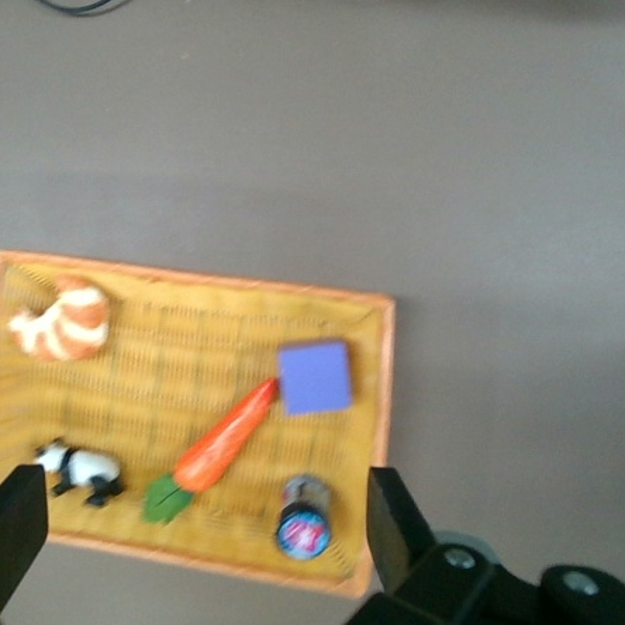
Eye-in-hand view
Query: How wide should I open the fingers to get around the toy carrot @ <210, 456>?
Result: 3.9 cm
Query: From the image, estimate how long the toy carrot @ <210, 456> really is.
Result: 17.9 cm
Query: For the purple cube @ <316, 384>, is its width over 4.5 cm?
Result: yes
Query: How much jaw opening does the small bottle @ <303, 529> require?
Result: 4.2 cm
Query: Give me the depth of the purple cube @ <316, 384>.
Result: 50.2 cm
